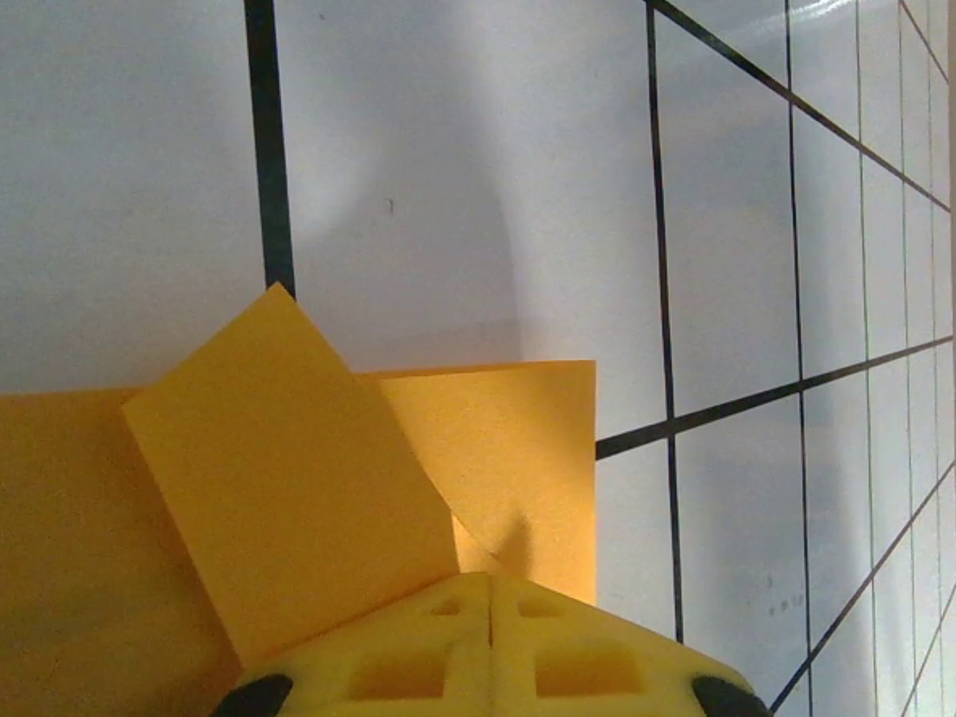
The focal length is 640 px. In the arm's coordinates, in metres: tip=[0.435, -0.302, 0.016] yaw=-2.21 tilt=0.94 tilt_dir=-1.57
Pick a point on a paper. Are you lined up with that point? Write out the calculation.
Paper: pixel (507, 438)
Spot straight below the gripper: (448, 599)
Error right in the image ≈ 0.005 m
Error up in the image ≈ 0.025 m
Image right, in the arm's axes = (cos(yaw), sin(yaw)) = (cos(-2.21), sin(-2.21)) = (-0.597, -0.803)
Image up, in the arm's axes = (-sin(yaw), cos(yaw)) = (0.803, -0.597)
Move = error right × image right + error up × image up = 0.005 × (-0.597, -0.803) + 0.025 × (0.803, -0.597) = (0.017, -0.019) m
Goal = tip + move = (0.435, -0.302) + (0.017, -0.019) = (0.452, -0.321) m
Distance to move = √(0.017² + (-0.019)²) = 0.025 m
Lined up (within 0.02 m)? 0.025 ≥ 0.02, so no
